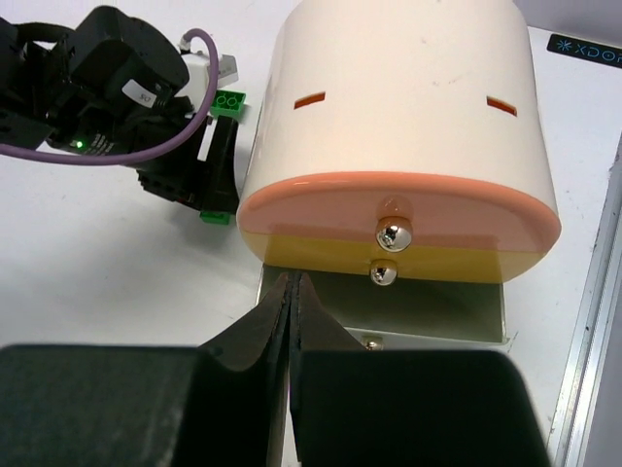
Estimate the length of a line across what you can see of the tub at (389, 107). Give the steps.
Actual size ≈ 18.6 cm
Opposite edges: (255, 141), (543, 141)
Size in the image = 543 - 255 = 288 px
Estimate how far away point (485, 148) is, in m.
0.207
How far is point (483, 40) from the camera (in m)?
0.240
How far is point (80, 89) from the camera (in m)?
0.264
